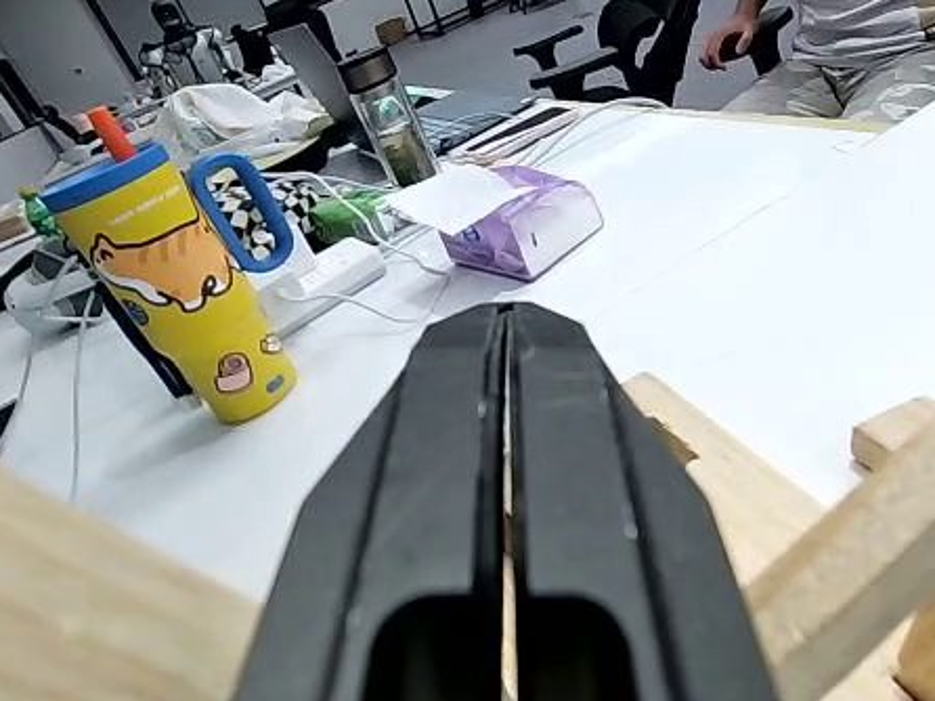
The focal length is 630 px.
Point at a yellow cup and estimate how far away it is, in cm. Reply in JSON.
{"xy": [133, 217], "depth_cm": 41.5}
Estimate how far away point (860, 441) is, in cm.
27.7
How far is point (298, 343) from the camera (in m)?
0.589
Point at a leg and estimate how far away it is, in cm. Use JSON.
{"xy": [799, 91], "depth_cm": 120.4}
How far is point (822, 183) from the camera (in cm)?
48.3
